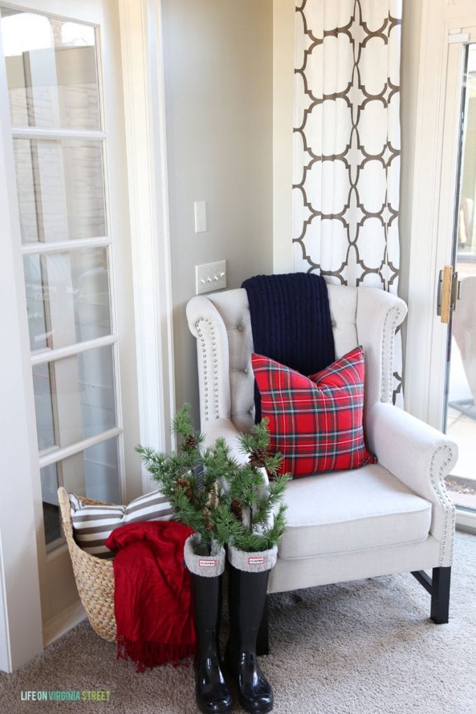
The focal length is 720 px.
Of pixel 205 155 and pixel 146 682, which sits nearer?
pixel 146 682

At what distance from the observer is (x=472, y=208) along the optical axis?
8.79ft

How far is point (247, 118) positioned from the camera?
2.82 metres

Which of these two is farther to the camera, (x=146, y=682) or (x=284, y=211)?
(x=284, y=211)

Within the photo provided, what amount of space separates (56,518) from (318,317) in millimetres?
1175

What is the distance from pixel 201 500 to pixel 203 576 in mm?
214

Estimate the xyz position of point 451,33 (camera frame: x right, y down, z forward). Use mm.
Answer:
(768, -1165, 2574)

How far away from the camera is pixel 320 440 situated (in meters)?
2.36

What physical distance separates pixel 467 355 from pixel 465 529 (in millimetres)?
729

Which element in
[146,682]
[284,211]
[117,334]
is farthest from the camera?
[284,211]

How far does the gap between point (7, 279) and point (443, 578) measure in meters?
1.61

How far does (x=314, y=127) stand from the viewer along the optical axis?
112 inches

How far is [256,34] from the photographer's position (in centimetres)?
280

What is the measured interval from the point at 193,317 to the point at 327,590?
3.51 feet

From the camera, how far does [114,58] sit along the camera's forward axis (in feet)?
7.48

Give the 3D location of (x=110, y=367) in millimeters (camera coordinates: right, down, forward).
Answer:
(-439, 37, 2463)

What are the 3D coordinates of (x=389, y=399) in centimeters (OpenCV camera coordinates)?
(56, 16, 266)

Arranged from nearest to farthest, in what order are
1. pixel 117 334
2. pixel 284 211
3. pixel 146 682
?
1. pixel 146 682
2. pixel 117 334
3. pixel 284 211

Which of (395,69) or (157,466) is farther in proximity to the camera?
(395,69)

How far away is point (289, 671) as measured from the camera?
2109mm

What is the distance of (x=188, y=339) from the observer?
2633mm

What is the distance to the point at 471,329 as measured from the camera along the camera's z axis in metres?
2.76

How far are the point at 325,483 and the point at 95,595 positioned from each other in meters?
0.79
